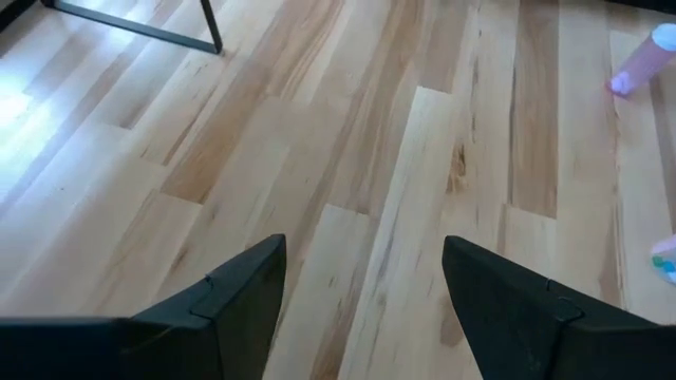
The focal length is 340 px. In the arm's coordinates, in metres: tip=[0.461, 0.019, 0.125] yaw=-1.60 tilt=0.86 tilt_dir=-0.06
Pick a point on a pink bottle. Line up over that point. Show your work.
Pink bottle: pixel (653, 54)
Spot straight below the gripper: (350, 321)
Error right in the picture ≈ 0.263 m
Error up in the picture ≈ 0.211 m
Picture right, in the arm's axes = (cos(yaw), sin(yaw)) = (cos(-1.60), sin(-1.60)) = (-0.029, -1.000)
Picture up, in the arm's axes = (-sin(yaw), cos(yaw)) = (1.000, -0.029)
Move = error right · picture right + error up · picture up = 0.263 · (-0.029, -1.000) + 0.211 · (1.000, -0.029) = (0.203, -0.269) m
Goal = tip + move = (0.461, 0.019) + (0.203, -0.269) = (0.664, -0.250) m
Distance to move = √(0.203² + (-0.269)²) = 0.337 m
Already lined up (within 0.02 m)? 0.337 ≥ 0.02, so no
